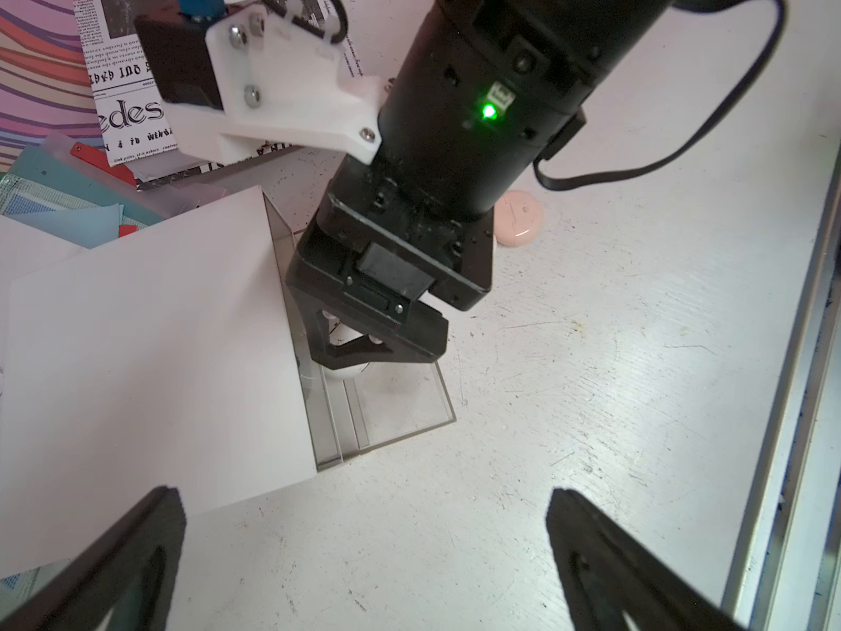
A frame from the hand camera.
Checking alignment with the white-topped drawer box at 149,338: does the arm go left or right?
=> Left.
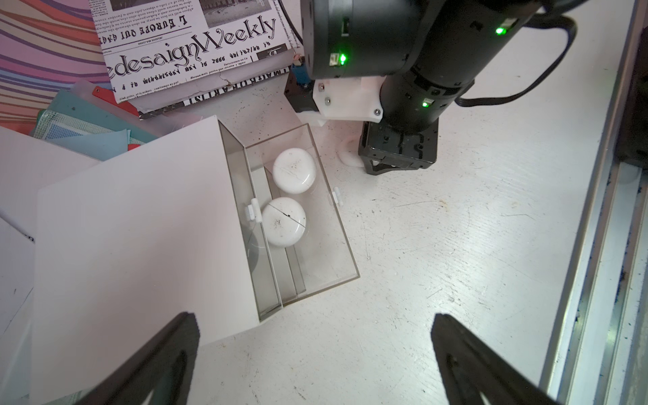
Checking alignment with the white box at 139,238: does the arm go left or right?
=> Left.
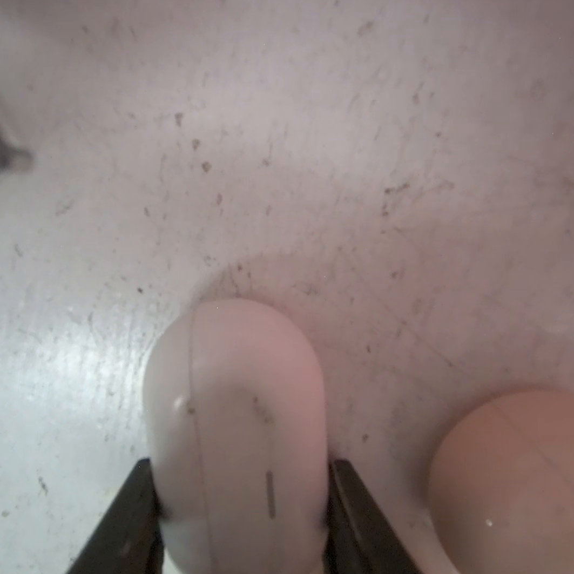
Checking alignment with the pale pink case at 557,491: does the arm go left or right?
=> Right.
